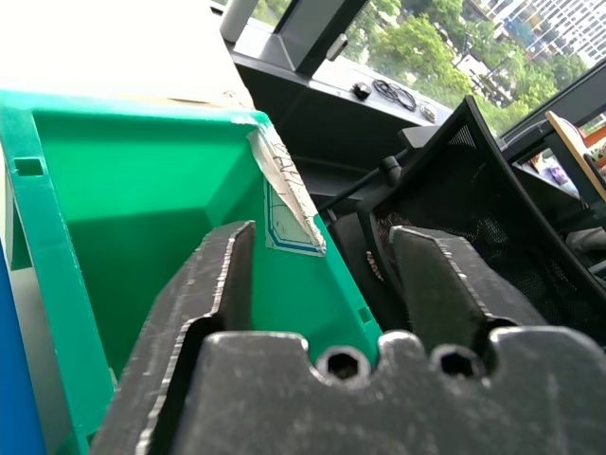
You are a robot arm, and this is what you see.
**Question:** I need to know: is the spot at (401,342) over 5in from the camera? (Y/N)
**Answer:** N

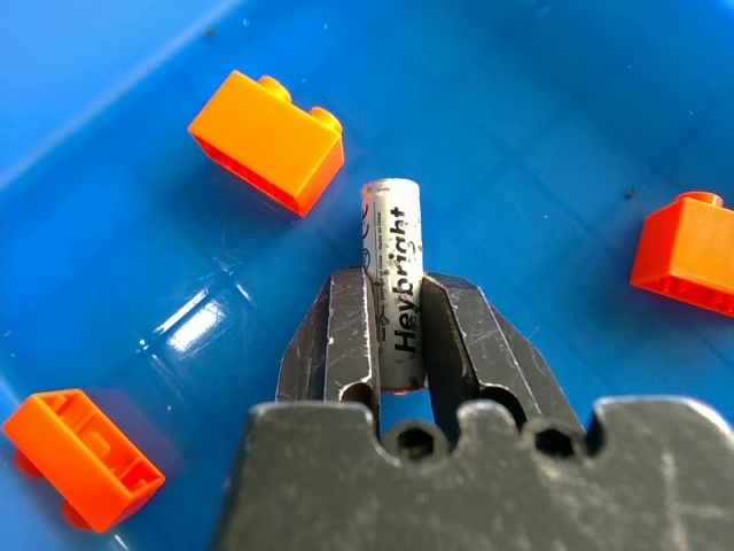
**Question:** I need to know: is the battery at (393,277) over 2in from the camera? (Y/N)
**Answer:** Y

